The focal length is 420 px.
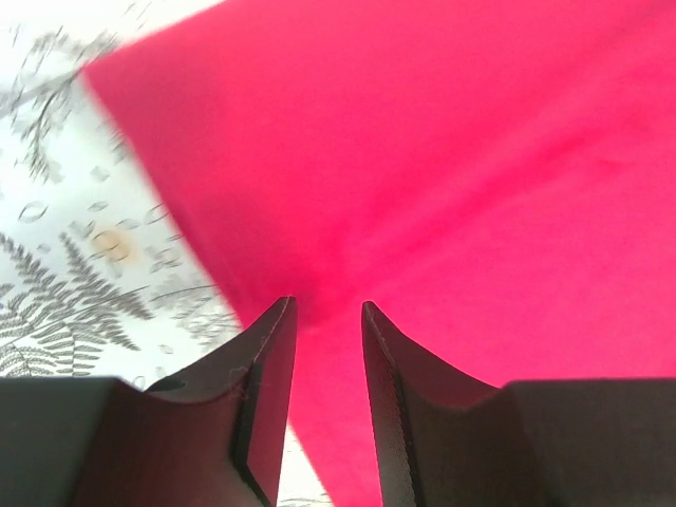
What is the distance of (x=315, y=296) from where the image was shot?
0.623 ft

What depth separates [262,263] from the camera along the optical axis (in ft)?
0.571

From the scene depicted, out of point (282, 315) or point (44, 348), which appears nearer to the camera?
point (282, 315)

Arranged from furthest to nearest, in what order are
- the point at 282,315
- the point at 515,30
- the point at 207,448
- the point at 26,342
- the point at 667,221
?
the point at 667,221
the point at 26,342
the point at 515,30
the point at 282,315
the point at 207,448

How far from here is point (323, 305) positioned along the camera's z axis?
19.4 cm

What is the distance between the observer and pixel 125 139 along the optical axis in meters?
0.147

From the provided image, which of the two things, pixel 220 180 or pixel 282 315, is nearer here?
pixel 282 315

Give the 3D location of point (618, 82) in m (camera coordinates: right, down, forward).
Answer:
(0.120, -0.072, 0.170)

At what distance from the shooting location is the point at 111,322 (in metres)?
0.180

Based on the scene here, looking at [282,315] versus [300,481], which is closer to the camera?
[282,315]

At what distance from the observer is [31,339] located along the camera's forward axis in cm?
17.8

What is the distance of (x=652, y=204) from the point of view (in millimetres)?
214

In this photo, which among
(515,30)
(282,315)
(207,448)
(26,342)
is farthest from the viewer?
(26,342)

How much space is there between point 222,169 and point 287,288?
0.060m

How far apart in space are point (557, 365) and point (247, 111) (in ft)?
0.728

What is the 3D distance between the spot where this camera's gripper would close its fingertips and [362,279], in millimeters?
47

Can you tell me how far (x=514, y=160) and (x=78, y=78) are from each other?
172 millimetres

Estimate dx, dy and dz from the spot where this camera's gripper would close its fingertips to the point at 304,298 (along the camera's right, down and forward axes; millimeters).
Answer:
(-10, 1, 39)

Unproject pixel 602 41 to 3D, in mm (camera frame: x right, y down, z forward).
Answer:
(103, -82, 155)

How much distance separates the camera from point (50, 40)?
0.131 m

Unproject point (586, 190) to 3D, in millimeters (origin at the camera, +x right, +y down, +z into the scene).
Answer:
(126, -33, 201)

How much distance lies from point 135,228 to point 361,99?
10.1 centimetres

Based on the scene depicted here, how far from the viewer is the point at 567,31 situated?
151 millimetres

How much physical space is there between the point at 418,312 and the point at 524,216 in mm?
69

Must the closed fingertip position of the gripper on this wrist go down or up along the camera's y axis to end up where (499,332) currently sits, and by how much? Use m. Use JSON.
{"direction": "down", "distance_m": 0.023}

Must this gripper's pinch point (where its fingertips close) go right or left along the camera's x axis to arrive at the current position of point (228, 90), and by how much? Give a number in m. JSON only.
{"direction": "left", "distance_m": 0.033}
